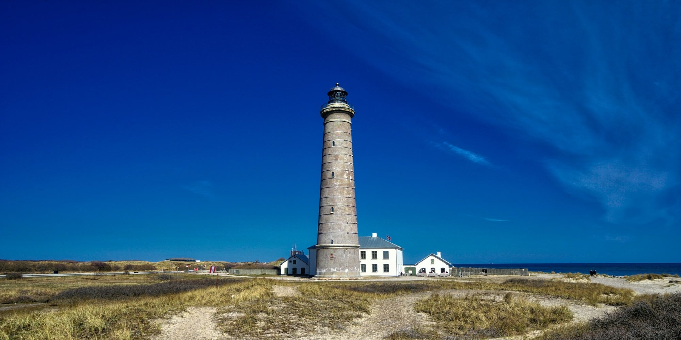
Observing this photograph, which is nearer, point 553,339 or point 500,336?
point 553,339

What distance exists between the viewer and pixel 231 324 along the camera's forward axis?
15.1m

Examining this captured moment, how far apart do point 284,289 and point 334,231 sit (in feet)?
54.2

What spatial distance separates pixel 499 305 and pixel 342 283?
19.4 m

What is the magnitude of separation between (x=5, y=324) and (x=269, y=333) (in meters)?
8.14

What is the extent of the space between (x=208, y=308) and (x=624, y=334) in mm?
15212

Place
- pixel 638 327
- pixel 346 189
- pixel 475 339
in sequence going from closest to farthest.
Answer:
pixel 638 327
pixel 475 339
pixel 346 189

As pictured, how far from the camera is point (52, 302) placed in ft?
64.6

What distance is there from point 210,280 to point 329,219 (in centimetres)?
1308

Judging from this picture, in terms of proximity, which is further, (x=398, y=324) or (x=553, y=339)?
(x=398, y=324)

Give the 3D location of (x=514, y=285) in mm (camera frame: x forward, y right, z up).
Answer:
(32344, 13556, -8989)

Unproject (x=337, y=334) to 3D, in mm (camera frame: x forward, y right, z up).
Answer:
(14453, -89, -5749)

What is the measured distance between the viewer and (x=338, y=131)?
45.1m

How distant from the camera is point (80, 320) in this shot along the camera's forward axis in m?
13.7

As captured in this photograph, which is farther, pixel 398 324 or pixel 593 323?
pixel 398 324

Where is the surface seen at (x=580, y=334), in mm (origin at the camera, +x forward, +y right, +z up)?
(11617, 6710, -4611)

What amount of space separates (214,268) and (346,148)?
20506 millimetres

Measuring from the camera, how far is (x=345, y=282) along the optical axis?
126 ft

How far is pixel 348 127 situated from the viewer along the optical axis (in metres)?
45.8

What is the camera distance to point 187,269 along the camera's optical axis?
236 feet

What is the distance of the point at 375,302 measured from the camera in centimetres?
2197

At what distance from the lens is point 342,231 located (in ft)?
141

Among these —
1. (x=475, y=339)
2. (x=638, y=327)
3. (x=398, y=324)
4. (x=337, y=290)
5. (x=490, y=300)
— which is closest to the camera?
(x=638, y=327)
